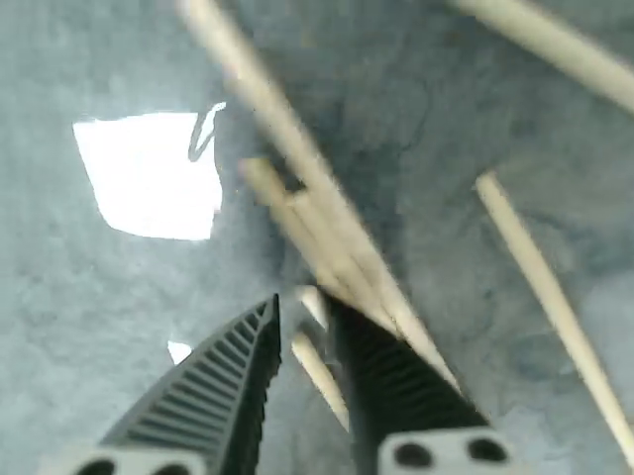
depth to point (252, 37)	9 cm
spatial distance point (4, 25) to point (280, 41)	5 cm
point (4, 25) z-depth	9 cm
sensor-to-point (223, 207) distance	11 cm
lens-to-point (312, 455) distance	17 cm
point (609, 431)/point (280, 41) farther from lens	Point (609, 431)
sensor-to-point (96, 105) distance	10 cm
